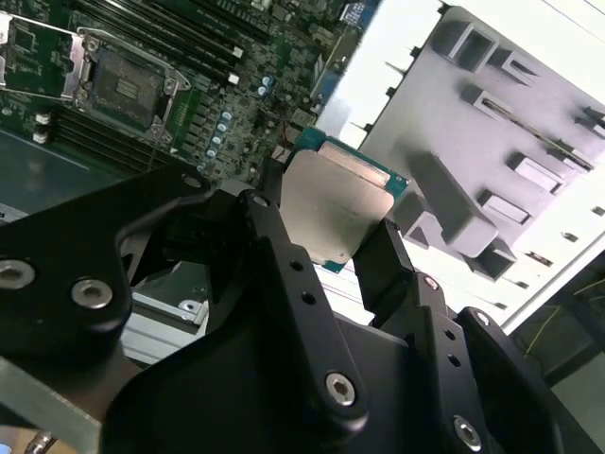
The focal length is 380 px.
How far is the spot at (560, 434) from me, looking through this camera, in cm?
Looks like 8.0 cm.

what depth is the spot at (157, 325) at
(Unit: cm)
30.9 cm, roughly.

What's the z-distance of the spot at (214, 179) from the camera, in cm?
Estimated at 38.7 cm.

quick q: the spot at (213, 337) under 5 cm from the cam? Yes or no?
no

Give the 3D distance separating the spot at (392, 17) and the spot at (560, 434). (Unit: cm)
About 17.5 cm.

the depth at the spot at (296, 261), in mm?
88 mm.

